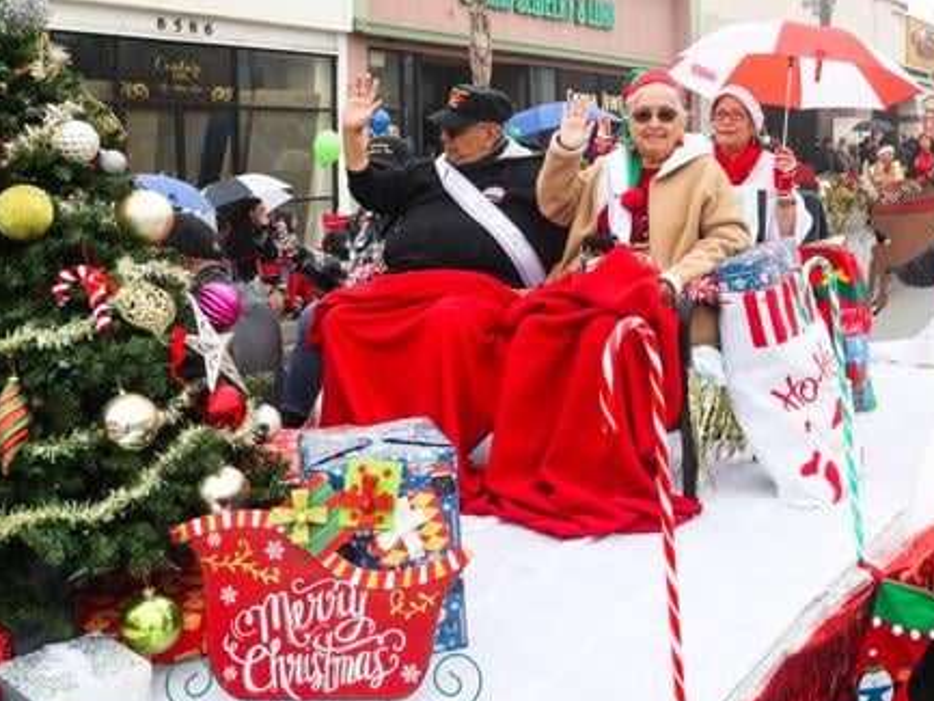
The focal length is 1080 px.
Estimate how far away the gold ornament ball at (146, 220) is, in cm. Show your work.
Edges: (147, 189), (147, 243)
True span ≈ 14.0 cm
Span in pixels = 243 − 189 = 54 px
Depth = focal length × true span ÷ span in pixels = 1080 × 14.0 ÷ 54 = 280.0 cm
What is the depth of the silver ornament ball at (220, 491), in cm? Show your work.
Edges: (203, 501), (246, 476)
True span ≈ 12.1 cm
Span in pixels = √((246 − 203)² + (501 − 476)²) = 50 px
Depth = focal length × true span ÷ span in pixels = 1080 × 12.1 ÷ 50 = 261.4 cm
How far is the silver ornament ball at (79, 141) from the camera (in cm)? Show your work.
Edges: (52, 141), (100, 141)
True span ≈ 11.7 cm
Span in pixels = 100 − 52 = 48 px
Depth = focal length × true span ÷ span in pixels = 1080 × 11.7 ÷ 48 = 263.2 cm
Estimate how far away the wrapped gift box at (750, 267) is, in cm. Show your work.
Edges: (715, 281), (797, 254)
True span ≈ 30.4 cm
Span in pixels = √((797 − 715)² + (281 − 254)²) = 86 px
Depth = focal length × true span ÷ span in pixels = 1080 × 30.4 ÷ 86 = 381.8 cm
